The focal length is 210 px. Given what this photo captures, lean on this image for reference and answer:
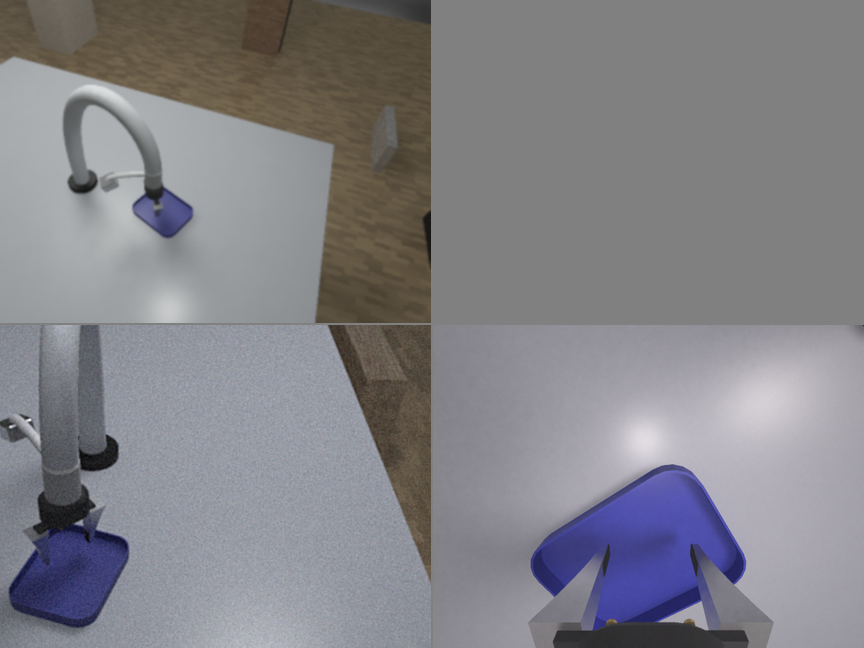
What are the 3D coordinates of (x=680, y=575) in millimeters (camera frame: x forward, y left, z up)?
(204, -31, -87)

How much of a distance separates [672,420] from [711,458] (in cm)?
4.4

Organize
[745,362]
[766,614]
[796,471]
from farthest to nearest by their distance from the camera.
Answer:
[766,614], [796,471], [745,362]

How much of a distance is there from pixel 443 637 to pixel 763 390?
40.2 cm

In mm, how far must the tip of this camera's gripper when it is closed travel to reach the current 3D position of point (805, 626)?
215

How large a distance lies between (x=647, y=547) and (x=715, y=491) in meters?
0.080

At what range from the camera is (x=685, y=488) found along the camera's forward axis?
0.571 feet

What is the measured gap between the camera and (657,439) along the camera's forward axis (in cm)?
16.4

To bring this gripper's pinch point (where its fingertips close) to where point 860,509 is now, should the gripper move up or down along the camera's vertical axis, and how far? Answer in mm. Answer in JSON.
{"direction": "up", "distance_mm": 31}

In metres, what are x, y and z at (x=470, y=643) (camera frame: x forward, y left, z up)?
(0.236, 0.201, -0.178)

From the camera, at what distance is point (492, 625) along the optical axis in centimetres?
22.7

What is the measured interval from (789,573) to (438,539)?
33.7 centimetres

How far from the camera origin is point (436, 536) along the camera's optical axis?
0.190 m

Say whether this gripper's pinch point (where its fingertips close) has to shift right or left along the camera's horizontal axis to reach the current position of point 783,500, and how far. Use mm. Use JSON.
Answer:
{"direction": "right", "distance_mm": 117}

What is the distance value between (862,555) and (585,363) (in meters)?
0.300

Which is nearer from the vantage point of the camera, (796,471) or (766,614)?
(796,471)

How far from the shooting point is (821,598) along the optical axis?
0.724 feet

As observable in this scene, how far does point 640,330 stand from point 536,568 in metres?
0.206

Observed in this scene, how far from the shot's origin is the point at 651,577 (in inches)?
8.05

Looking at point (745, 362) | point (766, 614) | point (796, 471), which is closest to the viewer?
point (745, 362)

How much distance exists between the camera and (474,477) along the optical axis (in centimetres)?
17.2

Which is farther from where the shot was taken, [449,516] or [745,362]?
[449,516]

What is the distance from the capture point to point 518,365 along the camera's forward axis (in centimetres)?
14.6

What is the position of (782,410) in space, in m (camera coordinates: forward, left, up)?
(0.157, -0.102, 0.058)

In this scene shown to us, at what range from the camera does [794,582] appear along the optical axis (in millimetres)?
213

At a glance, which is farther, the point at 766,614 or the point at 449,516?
the point at 766,614

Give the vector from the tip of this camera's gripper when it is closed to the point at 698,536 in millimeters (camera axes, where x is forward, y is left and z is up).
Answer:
(22, -44, 4)
